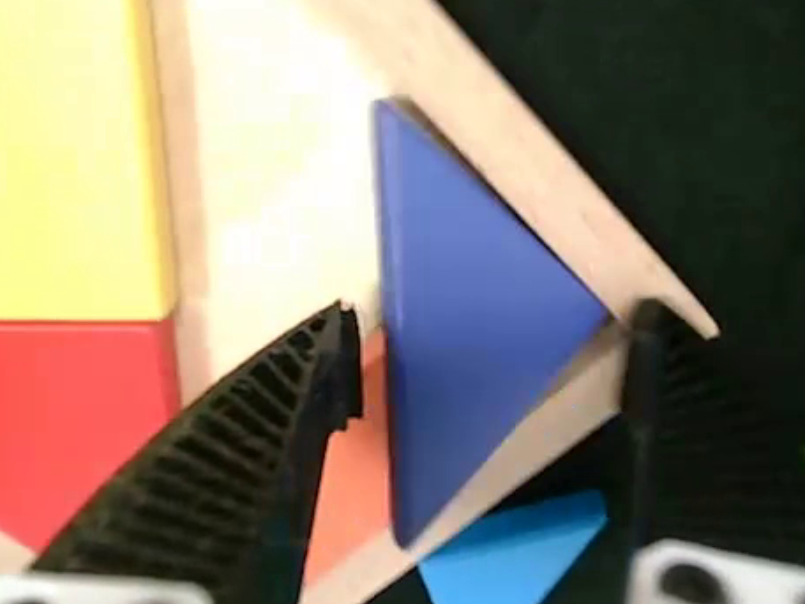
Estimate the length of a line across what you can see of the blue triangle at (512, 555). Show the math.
Actual size ≈ 1.8 cm
Edges: (486, 517), (542, 596)
Apparent size = √((542 − 486)² + (596 − 517)²) = 97 px
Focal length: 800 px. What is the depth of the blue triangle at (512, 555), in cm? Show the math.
Distance = focal length × actual size / apparent size = 800 × 1.8 / 97 = 14.8 cm
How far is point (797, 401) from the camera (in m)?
0.142
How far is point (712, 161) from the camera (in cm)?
12.6
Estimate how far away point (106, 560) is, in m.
0.082
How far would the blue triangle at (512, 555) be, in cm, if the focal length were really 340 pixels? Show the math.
Distance = focal length × actual size / apparent size = 340 × 1.8 / 97 = 6.3 cm
